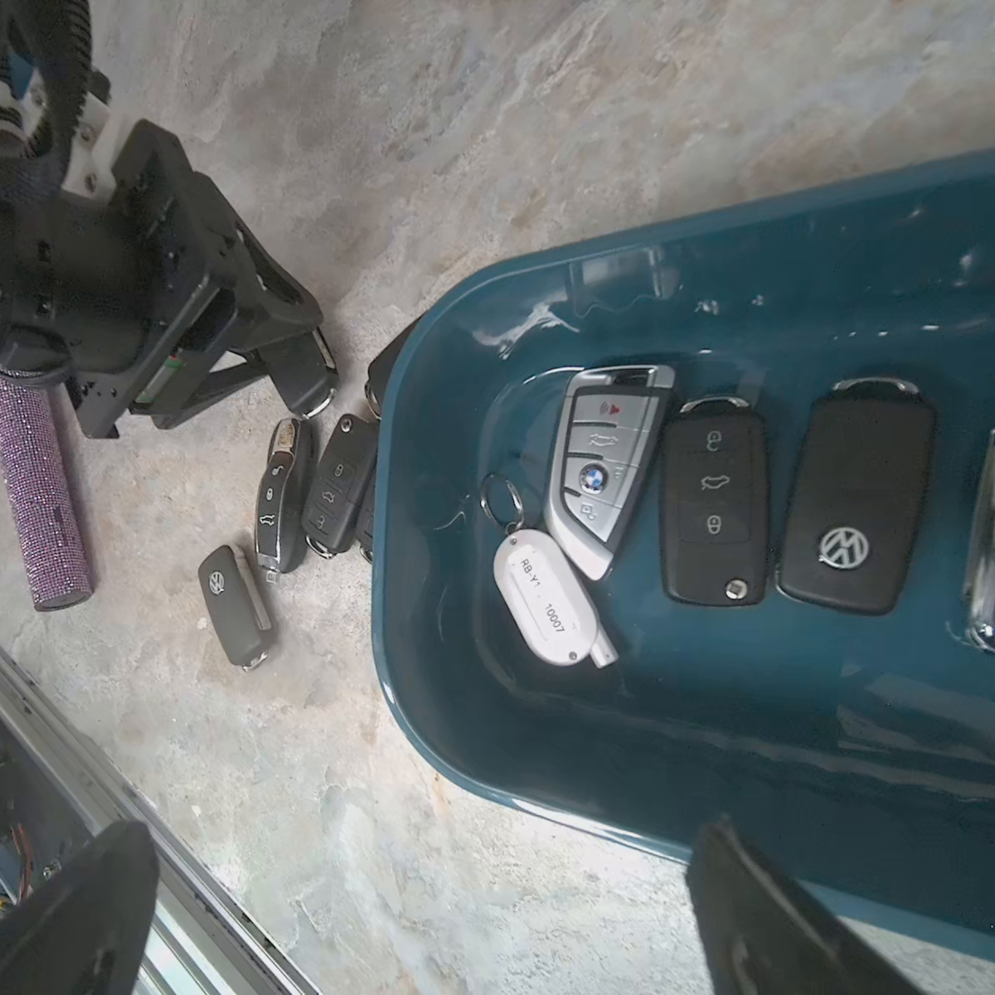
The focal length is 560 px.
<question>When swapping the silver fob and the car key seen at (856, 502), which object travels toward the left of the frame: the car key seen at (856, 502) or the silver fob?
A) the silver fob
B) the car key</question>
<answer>B)</answer>
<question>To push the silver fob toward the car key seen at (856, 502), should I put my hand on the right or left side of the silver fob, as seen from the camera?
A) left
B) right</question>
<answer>A)</answer>
